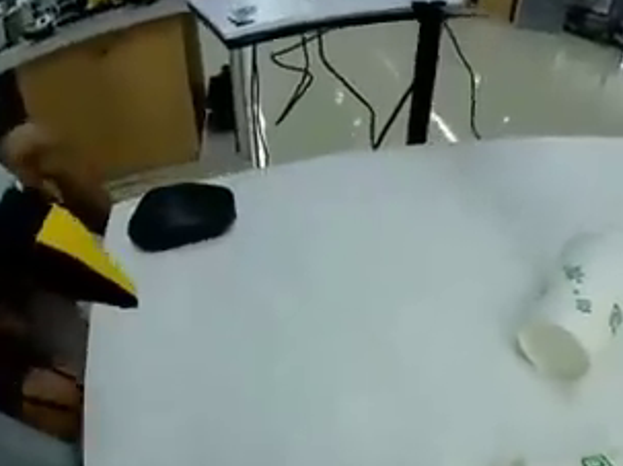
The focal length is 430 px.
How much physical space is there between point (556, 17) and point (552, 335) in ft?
16.172

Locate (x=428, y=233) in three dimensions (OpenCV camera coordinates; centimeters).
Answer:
(9.8, -0.1, 35.5)

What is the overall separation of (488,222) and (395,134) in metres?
1.765

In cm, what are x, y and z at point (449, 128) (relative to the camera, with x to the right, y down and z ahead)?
(67.2, -54.3, 206.1)

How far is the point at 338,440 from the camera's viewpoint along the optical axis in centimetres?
22.7

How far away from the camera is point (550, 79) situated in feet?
8.910

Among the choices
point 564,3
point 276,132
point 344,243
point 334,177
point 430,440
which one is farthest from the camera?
point 564,3

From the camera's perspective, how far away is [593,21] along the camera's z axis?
12.233 ft

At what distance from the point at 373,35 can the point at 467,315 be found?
3496 millimetres

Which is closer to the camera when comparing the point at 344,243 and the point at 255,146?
the point at 344,243

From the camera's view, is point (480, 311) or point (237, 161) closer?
point (480, 311)

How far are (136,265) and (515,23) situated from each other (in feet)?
15.369

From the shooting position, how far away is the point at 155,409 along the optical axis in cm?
25.0

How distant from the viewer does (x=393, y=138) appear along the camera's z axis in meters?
1.995

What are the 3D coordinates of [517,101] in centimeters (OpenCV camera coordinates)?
(121.2, -84.6, 235.4)

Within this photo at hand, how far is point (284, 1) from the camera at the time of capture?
0.448 m

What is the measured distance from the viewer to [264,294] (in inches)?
12.44

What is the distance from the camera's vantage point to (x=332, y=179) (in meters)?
0.421

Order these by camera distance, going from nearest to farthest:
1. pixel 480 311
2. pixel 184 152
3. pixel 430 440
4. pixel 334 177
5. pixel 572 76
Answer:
1. pixel 430 440
2. pixel 480 311
3. pixel 334 177
4. pixel 184 152
5. pixel 572 76

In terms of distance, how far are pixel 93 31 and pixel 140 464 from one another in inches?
64.24

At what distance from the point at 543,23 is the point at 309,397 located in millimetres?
4923

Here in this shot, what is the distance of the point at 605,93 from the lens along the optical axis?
2.597 m
